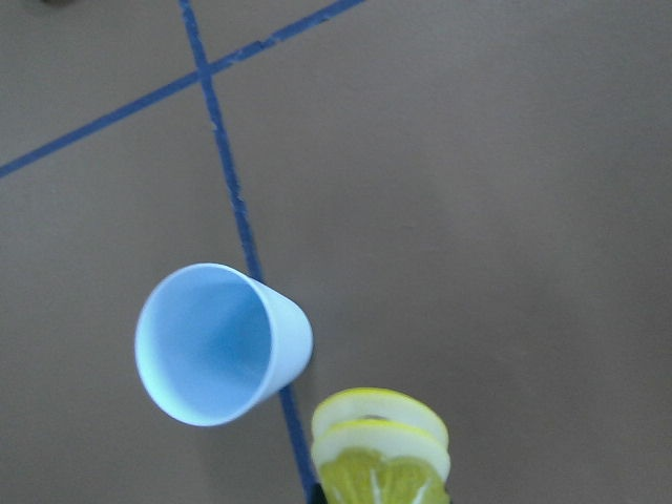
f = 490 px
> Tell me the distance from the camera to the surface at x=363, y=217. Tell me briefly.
It's roughly 12 in from the lens.
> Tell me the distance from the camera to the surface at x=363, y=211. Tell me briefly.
It's roughly 12 in from the lens.
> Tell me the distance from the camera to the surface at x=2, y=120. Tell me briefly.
It's roughly 16 in from the lens.
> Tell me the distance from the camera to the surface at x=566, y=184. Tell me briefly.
It's roughly 11 in from the lens.
